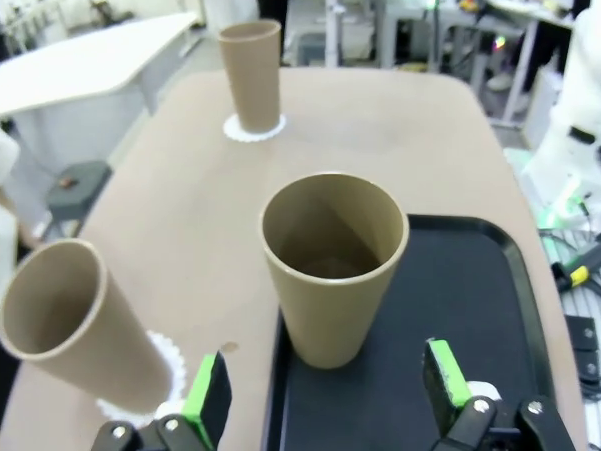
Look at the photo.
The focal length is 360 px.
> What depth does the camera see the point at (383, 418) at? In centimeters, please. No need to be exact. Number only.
27
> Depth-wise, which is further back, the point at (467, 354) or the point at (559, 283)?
point at (559, 283)
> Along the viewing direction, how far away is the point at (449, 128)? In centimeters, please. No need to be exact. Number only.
54
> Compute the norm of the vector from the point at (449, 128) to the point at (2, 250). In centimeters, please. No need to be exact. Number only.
73
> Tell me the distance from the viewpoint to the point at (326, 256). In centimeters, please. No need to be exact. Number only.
29
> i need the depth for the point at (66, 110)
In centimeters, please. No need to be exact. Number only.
174
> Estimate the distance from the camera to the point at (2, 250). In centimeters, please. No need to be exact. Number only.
43
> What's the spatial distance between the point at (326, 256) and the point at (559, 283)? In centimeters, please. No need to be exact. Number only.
43
